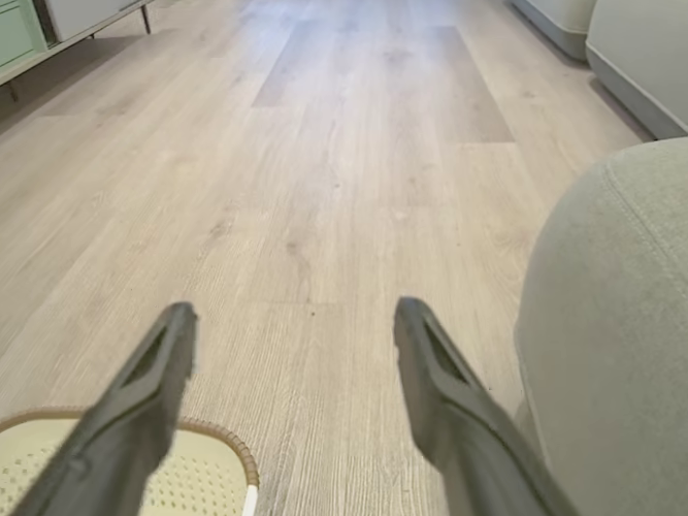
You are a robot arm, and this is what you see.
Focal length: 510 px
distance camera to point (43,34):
1677 mm
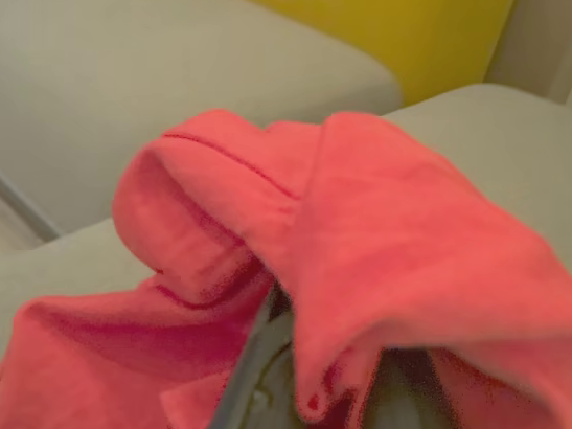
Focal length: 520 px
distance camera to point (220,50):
796 mm
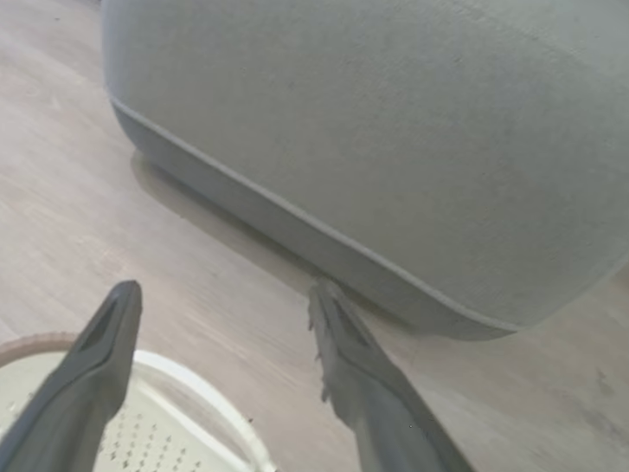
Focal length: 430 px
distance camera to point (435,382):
545 mm
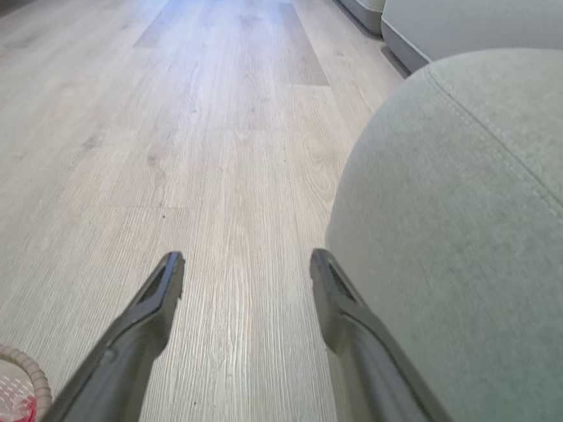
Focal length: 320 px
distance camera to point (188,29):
1501 mm
